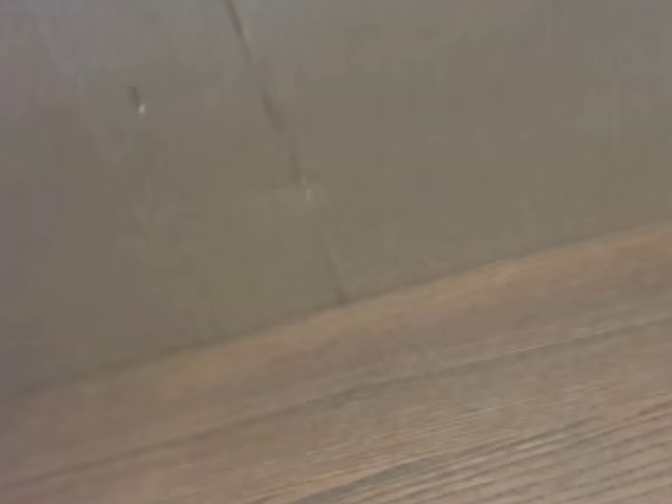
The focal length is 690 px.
Kindly provide the distance between point (296, 458) and point (122, 439). Report lengths in centimetres.
18.3
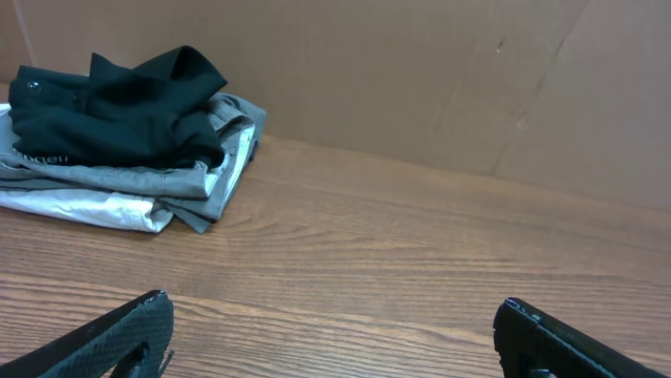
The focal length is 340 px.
Kindly provide the distance between point (598, 170) and point (393, 276). Report lengths in centimetres.
56.6
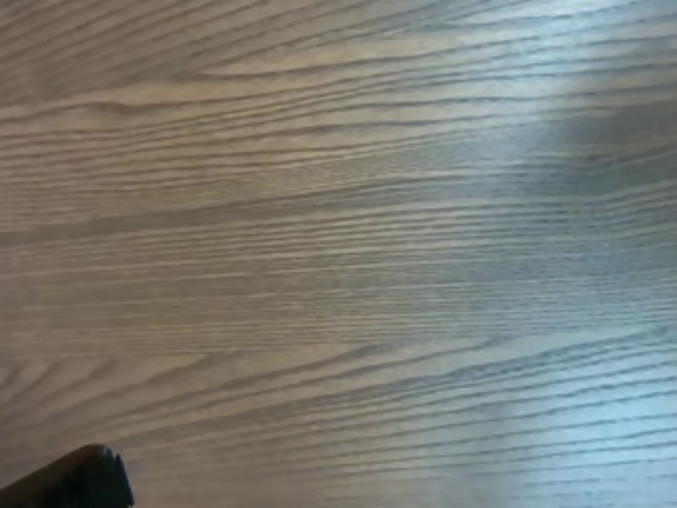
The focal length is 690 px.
Kindly provide the distance between point (165, 190) and point (416, 277). Report lengths in centimetres.
15.4
